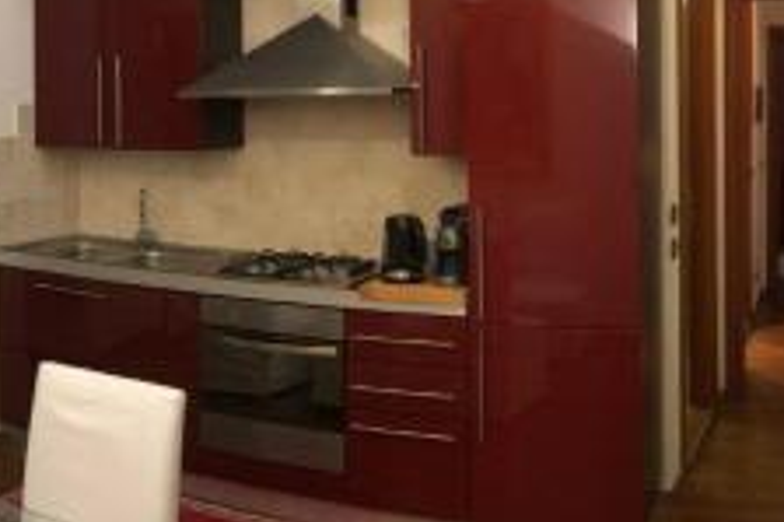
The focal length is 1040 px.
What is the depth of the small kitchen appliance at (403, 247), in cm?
358.2
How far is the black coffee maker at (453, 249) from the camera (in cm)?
345.3
